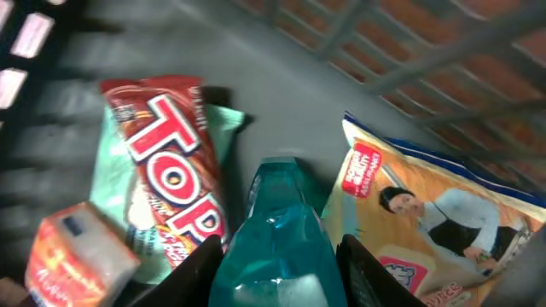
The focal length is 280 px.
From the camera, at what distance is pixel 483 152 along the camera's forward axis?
158mm

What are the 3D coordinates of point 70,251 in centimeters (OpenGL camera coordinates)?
(-10.9, -5.2, -14.6)

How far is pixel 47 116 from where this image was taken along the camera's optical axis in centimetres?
18.3

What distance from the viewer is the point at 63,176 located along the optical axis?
0.629ft

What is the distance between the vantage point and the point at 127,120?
14.8 centimetres

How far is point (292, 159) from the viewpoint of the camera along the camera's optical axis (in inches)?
7.31

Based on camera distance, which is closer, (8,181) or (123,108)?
(123,108)

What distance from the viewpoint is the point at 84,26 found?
0.173m

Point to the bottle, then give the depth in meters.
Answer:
[273, 230], 0.082 meters

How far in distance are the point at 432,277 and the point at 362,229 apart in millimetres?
52

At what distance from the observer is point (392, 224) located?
162 millimetres

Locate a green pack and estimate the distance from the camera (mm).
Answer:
(115,196), 171 mm

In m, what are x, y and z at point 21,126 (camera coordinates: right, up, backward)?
(-0.165, 0.018, -0.179)

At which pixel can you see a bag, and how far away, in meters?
(427, 223), 0.159 meters

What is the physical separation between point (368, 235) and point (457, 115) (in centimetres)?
8.1

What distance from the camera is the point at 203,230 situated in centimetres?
16.4

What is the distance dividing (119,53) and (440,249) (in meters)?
0.232

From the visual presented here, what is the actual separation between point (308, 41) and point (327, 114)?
0.158 feet

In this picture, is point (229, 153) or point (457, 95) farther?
point (229, 153)

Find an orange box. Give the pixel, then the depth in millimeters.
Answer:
[72, 255], 145 millimeters

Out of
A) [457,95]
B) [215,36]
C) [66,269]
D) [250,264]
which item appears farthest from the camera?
[215,36]
